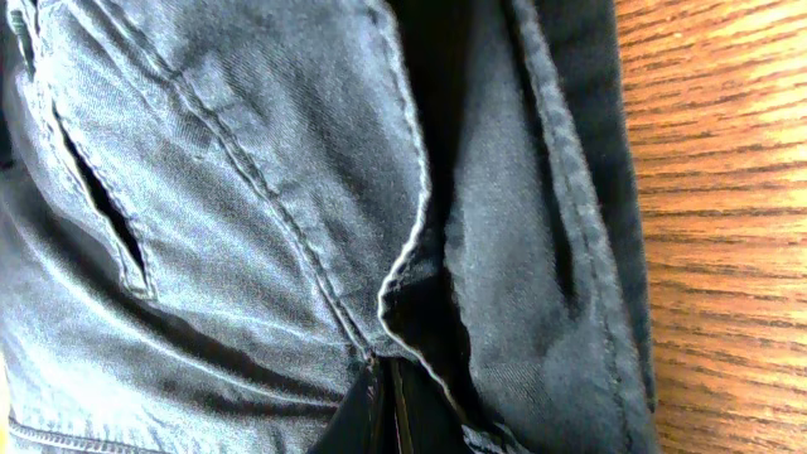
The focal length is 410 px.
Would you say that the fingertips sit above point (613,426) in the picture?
Yes.
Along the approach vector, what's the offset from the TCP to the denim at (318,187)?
The denim at (318,187): 0.6 in.
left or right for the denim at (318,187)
The denim at (318,187)? left.
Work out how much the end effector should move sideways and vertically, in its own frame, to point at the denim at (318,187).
Shift 0.7 in left and 1.6 in up.
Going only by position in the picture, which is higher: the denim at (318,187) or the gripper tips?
In the picture, the denim at (318,187) appears higher than the gripper tips.
